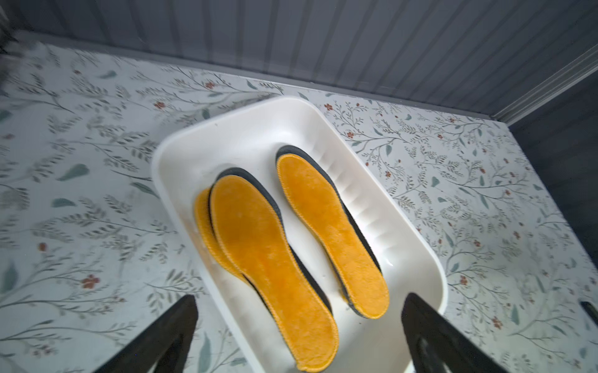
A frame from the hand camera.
Prompt: From the tips of the fingers, how far is it to the orange-yellow insole at (310, 193)?
[A] 21.3 centimetres
[B] 10.2 centimetres
Response: A

